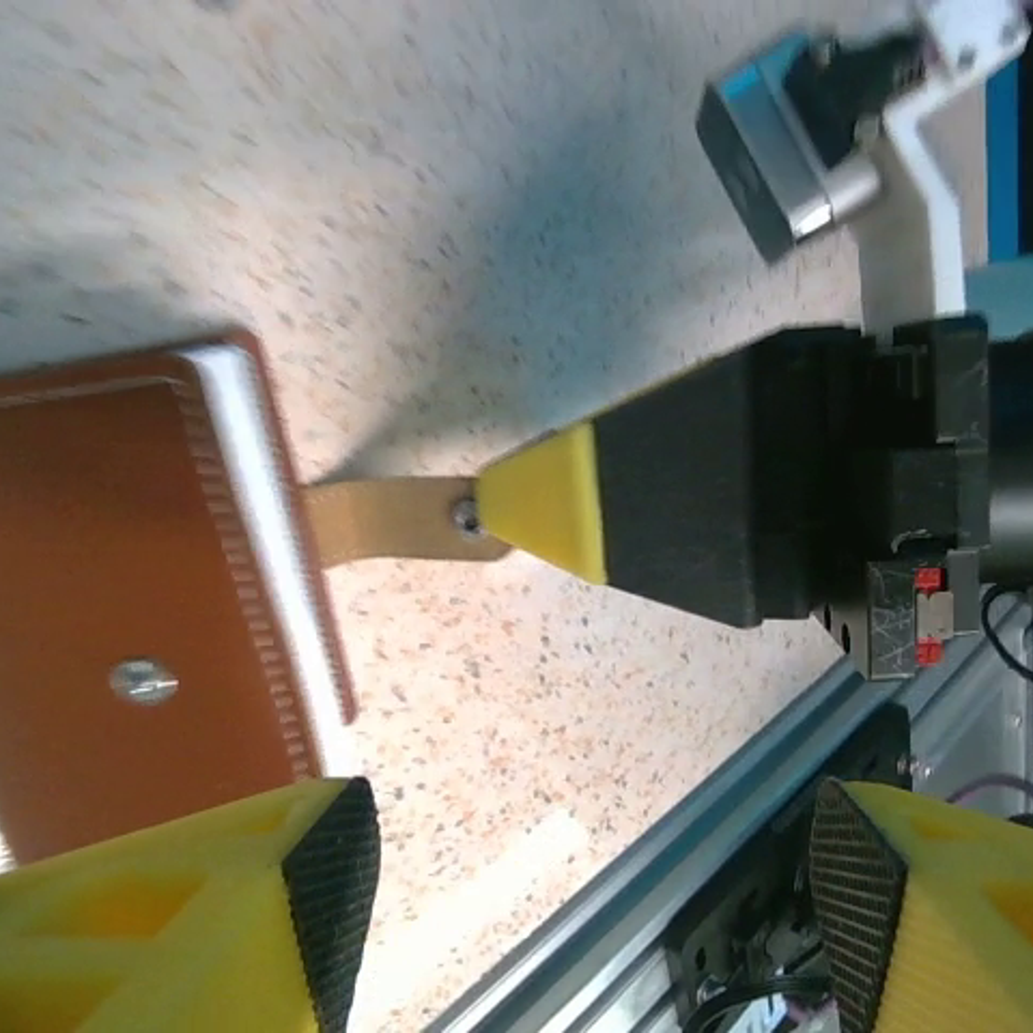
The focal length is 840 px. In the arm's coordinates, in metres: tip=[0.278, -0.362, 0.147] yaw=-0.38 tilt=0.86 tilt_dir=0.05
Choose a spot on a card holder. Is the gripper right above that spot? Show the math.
Card holder: pixel (78, 592)
Going straight down, the gripper lands at: (159, 603)
Offset right in the picture ~ -0.025 m
Offset up in the picture ~ 0.013 m
Picture right, in the arm's axes = (cos(yaw), sin(yaw)) = (cos(-0.38), sin(-0.38)) = (0.929, -0.371)
Picture up, in the arm's axes = (-sin(yaw), cos(yaw)) = (0.371, 0.929)
Move = offset right * picture right + offset up * picture up = -0.025 * (0.929, -0.371) + 0.013 * (0.371, 0.929) = (-0.018, 0.021) m
New position = tip + move = (0.278, -0.362) + (-0.018, 0.021) = (0.260, -0.341) m
Distance to move = sqrt((-0.018)**2 + 0.021**2) = 0.028 m
Lined up (within 0.02 m)? 0.028 >= 0.02, so no
